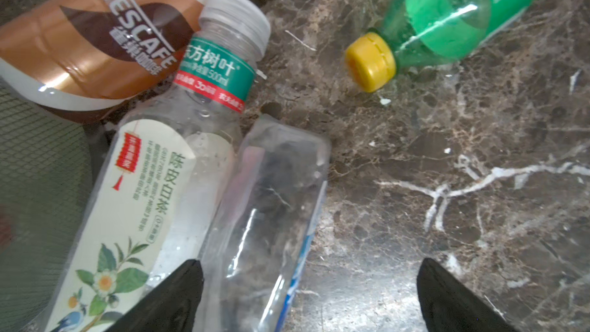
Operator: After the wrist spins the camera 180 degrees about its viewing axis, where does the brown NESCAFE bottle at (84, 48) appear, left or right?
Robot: Right.
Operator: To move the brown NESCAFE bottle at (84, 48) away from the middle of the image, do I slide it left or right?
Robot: Left.
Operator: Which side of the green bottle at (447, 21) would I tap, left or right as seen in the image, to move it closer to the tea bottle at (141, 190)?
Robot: Right.
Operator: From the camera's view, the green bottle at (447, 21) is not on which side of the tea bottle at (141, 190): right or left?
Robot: Left.
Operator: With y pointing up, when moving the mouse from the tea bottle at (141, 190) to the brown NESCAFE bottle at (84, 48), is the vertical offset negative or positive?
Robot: Positive.
